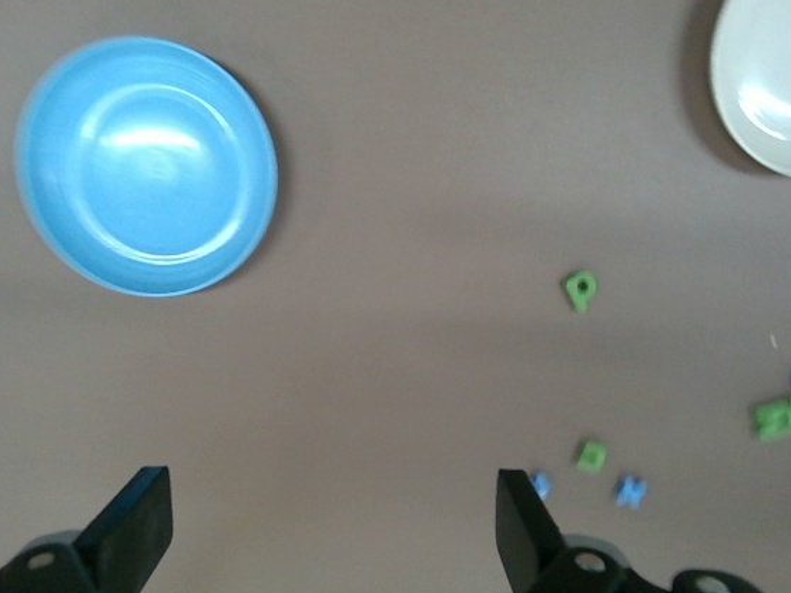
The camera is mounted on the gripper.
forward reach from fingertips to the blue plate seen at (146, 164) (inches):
11.8
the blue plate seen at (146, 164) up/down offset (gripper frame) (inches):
5.5 up
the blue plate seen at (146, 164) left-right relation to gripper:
left
